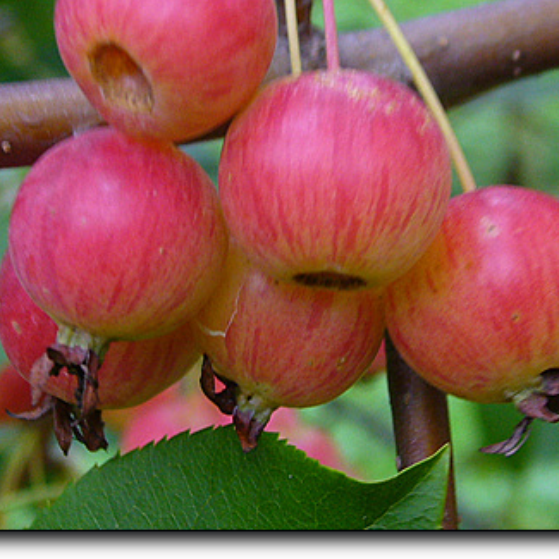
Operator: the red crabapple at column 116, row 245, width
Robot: Looks like 2.5 cm.
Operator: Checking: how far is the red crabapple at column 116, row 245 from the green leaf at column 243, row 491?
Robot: It's about 4.1 cm.
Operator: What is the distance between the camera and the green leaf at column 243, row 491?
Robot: Roughly 18.5 cm.
